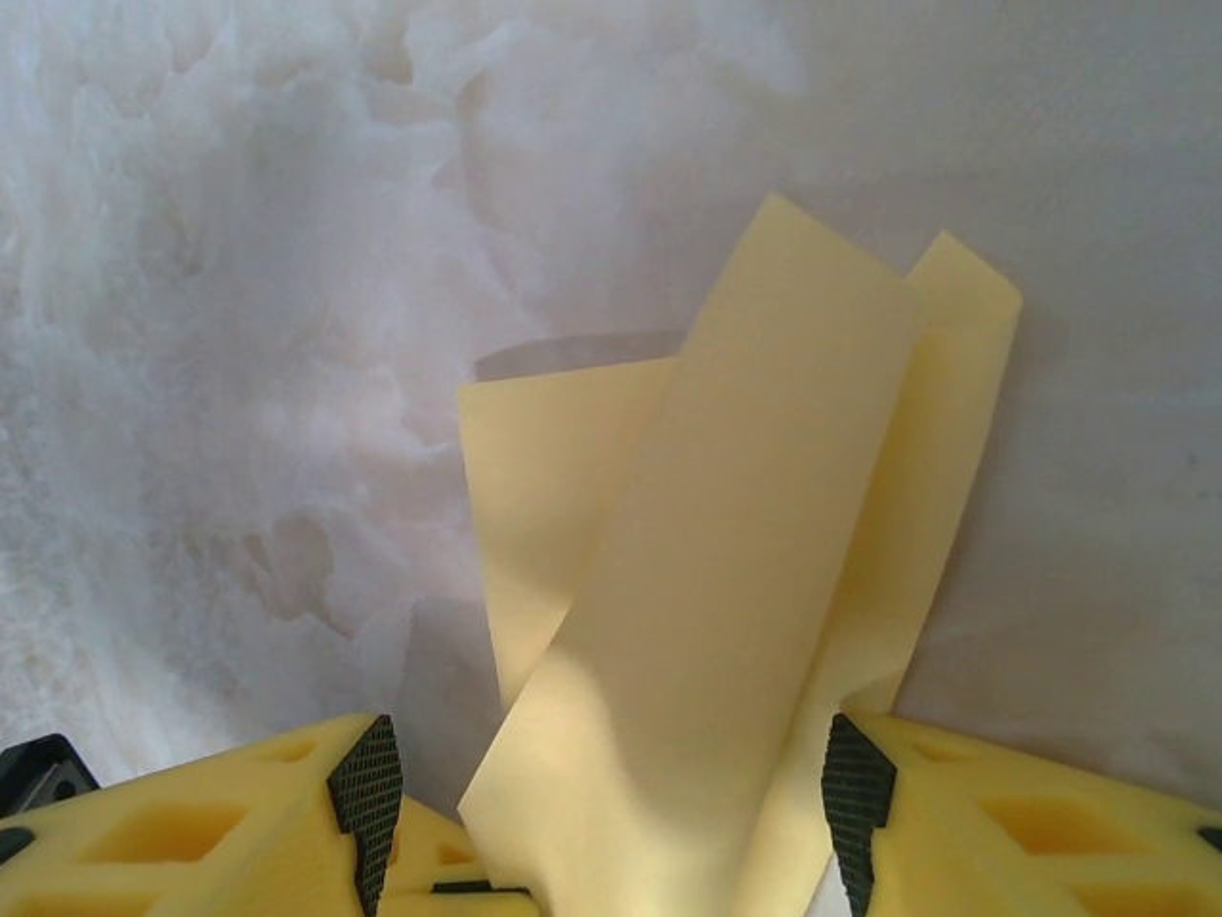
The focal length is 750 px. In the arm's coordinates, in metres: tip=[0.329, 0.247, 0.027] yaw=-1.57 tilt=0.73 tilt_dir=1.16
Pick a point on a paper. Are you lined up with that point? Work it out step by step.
Paper: pixel (745, 575)
Spot straight below the gripper: (688, 702)
Error right in the picture ≈ 0.008 m
Error up in the picture ≈ 0.020 m
Picture right, in the arm's axes = (cos(yaw), sin(yaw)) = (cos(-1.57), sin(-1.57)) = (0.001, -1.000)
Picture up, in the arm's axes = (-sin(yaw), cos(yaw)) = (1.000, 0.001)
Move = error right * picture right + error up * picture up = 0.008 * (0.001, -1.000) + 0.020 * (1.000, 0.001) = (0.020, -0.008) m
Target = tip + move = (0.329, 0.247) + (0.020, -0.008) = (0.349, 0.239) m
Length of the move = sqrt(0.020^2 + (-0.008)^2) = 0.022 m
Lined up (within 0.02 m)? 0.022 >= 0.02, so no
